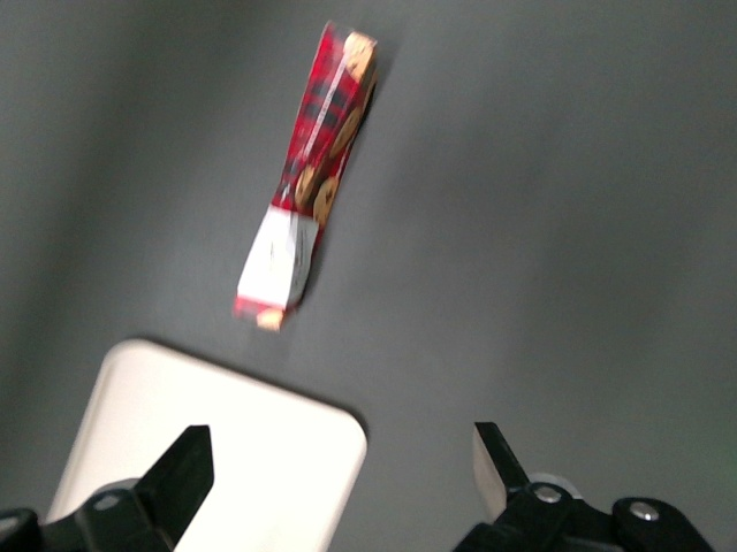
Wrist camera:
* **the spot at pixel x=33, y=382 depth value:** 43 centimeters
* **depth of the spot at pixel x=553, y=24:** 41 centimeters
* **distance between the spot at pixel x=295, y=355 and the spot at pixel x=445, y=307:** 16 centimeters
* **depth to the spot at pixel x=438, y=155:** 42 centimeters
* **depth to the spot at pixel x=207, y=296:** 43 centimeters
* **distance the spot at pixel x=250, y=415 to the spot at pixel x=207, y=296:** 13 centimeters
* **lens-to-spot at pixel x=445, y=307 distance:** 45 centimeters
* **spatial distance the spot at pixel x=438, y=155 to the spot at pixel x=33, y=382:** 45 centimeters
